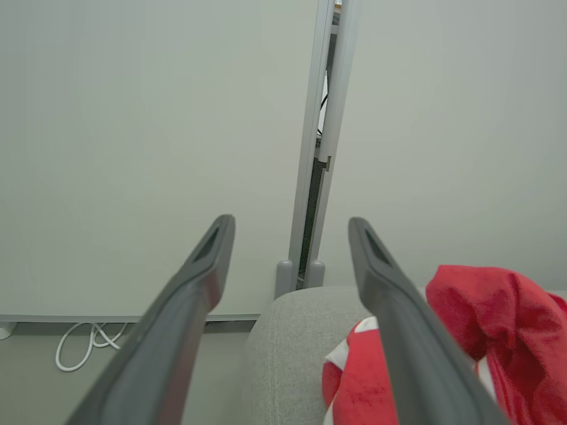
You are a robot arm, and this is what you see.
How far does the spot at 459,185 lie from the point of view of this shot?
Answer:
Estimated at 682 mm.
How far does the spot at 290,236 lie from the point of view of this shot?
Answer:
Estimated at 690 mm.
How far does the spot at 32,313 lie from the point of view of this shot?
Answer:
Estimated at 679 mm.
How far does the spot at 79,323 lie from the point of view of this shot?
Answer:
Estimated at 772 mm.
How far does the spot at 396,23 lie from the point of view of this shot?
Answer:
Estimated at 534 mm.
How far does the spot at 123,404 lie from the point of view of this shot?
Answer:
Estimated at 51 mm.
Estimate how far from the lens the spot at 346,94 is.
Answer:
It's roughly 577 mm from the lens.
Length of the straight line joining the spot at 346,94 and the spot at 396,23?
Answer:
About 156 mm apart.
